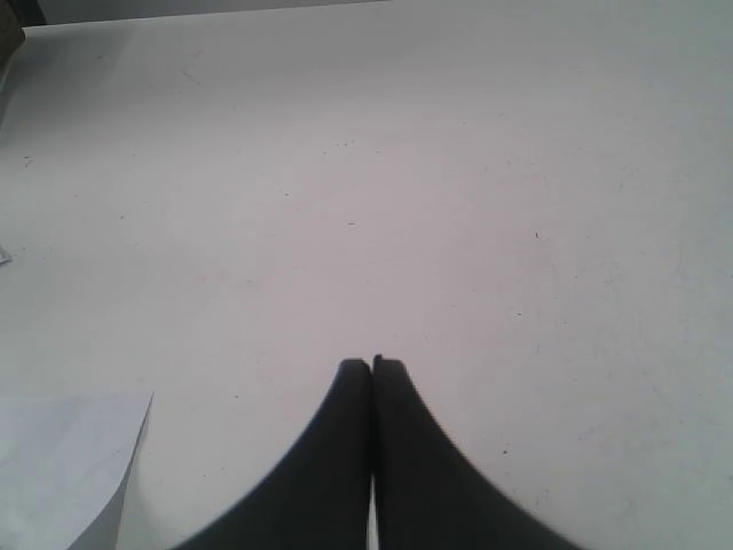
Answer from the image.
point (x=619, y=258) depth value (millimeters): 323
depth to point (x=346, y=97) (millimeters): 484
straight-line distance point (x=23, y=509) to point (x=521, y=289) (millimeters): 252
